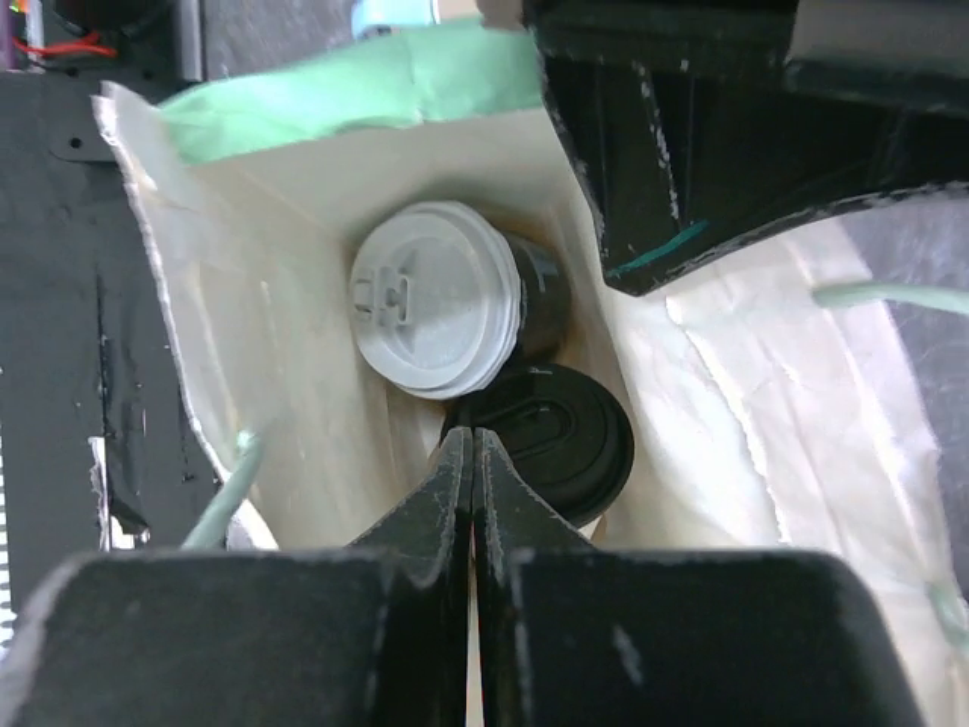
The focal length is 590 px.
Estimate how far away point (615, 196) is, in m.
0.145
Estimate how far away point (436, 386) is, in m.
0.257
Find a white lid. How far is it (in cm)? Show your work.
Location: (432, 299)
Endpoints: (435, 203), (435, 397)
Span in pixels = 397 − 203 = 194 px
Real span ≈ 8.4 cm
Depth = focal length × real span ÷ span in pixels = 590 × 8.4 ÷ 194 = 25.5 cm
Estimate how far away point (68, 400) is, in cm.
33.9
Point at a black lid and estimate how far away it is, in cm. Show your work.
Location: (548, 432)
Endpoints: (489, 386), (626, 481)
Span in pixels = √((626 − 489)² + (481 − 386)²) = 167 px
Real span ≈ 7.2 cm
Depth = focal length × real span ÷ span in pixels = 590 × 7.2 ÷ 167 = 25.4 cm
